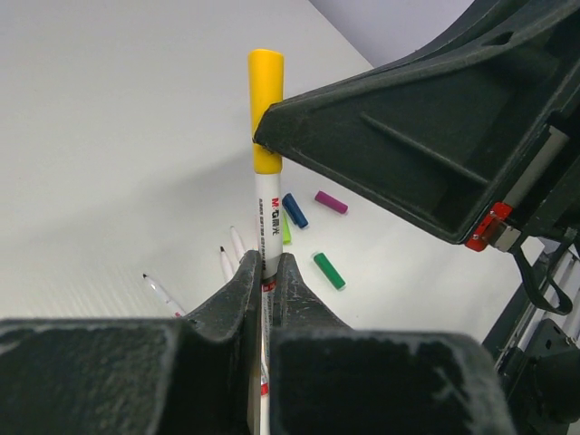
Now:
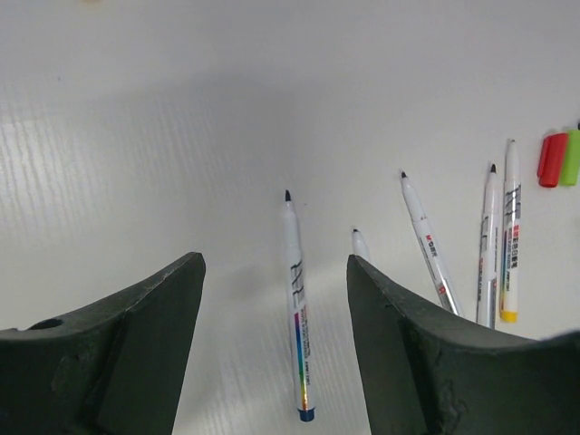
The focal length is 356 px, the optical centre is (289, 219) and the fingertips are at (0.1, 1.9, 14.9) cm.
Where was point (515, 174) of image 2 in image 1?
[239, 247]
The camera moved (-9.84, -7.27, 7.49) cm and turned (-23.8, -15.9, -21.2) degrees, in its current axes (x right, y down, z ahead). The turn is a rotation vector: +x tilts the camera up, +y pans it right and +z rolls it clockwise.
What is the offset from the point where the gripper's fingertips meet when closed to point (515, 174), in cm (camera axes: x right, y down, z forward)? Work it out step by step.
Same point in image 1: (239, 247)
Lens distortion: small
Corrected for the turn = (239, 247) rotated by (23.8, 15.9, 21.2) degrees = (359, 94)
Disparity in x = 359 - 515 = -156 px
Pixels from centre = 359 - 289 = 70 px
Depth = (focal length × move right - pixels from centre × move ahead) / disparity = (356 × (-9.84) - 70 × 7.49) / (-156) = (-3503.04 - 524.3) / (-156) = -4027.34 / (-156) = 25.8 cm
Right of the camera ≈ 16.6 cm
Down from the camera ≈ -3.3 cm
From the fingertips = (right, down, depth) - fingertips = (16.6, -3.3, 25.8) - (0.1, 1.9, 14.9) = (16.5, -5.2, 10.9) cm
Between the fingers? no
